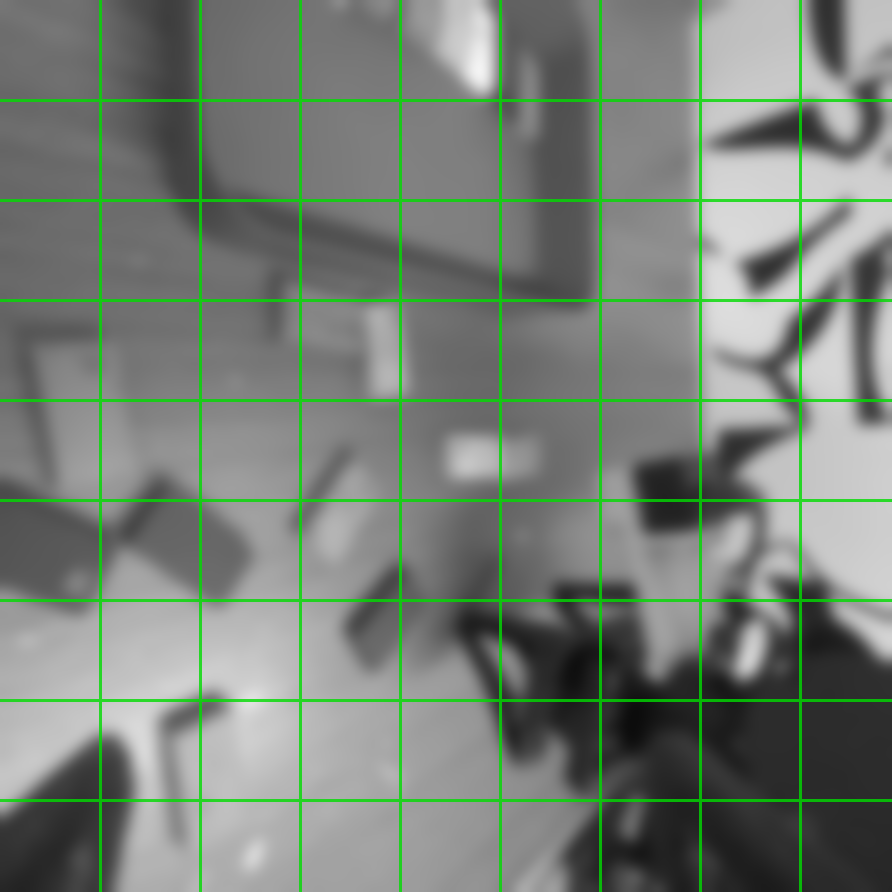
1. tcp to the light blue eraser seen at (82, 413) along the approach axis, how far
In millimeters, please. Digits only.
101
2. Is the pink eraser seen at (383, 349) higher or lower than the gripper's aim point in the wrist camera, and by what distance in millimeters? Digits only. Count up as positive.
15
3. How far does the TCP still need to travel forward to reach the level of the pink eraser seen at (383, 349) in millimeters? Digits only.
200
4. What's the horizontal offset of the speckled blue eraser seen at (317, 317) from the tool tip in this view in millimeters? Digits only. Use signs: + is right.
-27
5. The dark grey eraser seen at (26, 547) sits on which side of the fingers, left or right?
left
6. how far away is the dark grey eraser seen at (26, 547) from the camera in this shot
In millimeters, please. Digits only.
165
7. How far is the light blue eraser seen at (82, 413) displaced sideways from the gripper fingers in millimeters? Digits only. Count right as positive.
-96
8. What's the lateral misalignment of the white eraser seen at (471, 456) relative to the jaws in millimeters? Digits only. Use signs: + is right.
55
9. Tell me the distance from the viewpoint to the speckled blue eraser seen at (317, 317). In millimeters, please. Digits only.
240
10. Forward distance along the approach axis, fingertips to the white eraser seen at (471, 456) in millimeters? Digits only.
222
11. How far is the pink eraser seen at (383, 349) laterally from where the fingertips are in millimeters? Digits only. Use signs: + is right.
3
